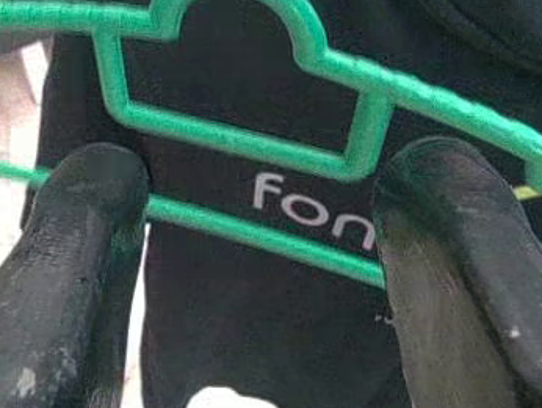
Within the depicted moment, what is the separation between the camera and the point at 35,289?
2.47 inches

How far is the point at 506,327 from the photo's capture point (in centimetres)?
6.4

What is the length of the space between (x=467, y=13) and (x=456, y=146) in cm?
13.7

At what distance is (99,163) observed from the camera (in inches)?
3.54

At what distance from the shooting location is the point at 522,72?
8.77 inches

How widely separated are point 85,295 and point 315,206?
0.232 meters

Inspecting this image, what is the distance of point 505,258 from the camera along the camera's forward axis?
7.1cm

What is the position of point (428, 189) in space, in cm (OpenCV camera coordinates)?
(2.1, -0.2, 8.7)

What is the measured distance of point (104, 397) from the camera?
70mm

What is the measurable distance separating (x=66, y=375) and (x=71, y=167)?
0.129ft

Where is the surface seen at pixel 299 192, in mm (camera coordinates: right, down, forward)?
(13, -6, 285)

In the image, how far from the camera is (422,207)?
0.087 meters

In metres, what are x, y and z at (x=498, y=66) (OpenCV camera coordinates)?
(0.078, -0.048, 0.223)

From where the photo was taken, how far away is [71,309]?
62 mm

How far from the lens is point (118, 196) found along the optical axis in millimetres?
83
